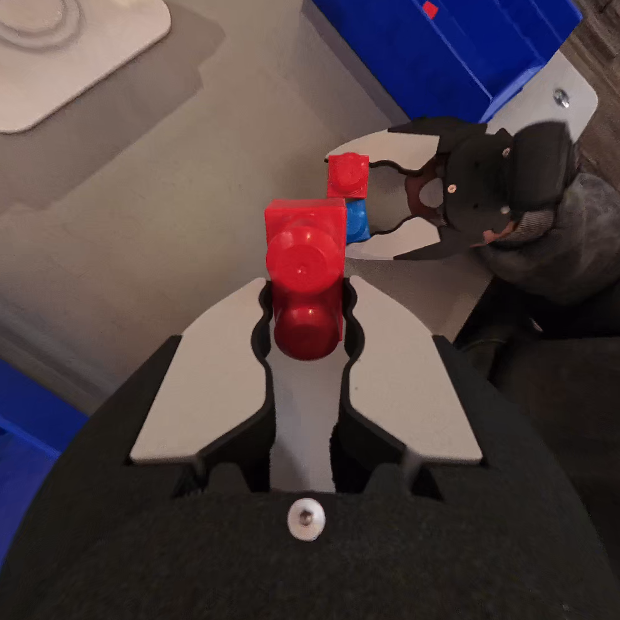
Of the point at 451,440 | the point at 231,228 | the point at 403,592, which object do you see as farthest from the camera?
the point at 231,228

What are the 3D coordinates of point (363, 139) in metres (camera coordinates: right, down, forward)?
(0.043, -0.141, 0.253)

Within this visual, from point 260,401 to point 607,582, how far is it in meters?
0.064

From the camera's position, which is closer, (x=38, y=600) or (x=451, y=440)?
(x=38, y=600)

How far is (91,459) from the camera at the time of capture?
0.203ft

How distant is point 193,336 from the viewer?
93mm

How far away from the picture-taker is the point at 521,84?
40.9 centimetres

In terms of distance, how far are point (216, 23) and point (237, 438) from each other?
47.0 centimetres

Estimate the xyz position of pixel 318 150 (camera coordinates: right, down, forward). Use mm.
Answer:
(10, -194, 372)

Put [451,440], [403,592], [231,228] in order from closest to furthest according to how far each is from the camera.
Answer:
[403,592]
[451,440]
[231,228]

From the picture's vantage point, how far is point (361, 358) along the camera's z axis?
0.280 feet

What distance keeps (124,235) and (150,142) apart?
0.341ft

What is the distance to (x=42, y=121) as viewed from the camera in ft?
0.969

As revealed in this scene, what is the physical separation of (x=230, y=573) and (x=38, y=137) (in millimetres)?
405

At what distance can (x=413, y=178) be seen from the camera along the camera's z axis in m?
0.285

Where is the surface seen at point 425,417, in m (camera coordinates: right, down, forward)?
(0.026, 0.024, 0.069)

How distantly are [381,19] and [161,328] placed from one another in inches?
16.35

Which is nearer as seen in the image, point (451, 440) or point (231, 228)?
point (451, 440)

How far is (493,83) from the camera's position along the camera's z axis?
46.0cm

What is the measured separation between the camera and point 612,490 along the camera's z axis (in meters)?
0.285

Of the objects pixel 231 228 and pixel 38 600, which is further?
pixel 231 228

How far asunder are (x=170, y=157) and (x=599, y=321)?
1.729 ft

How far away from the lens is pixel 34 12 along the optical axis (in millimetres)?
292
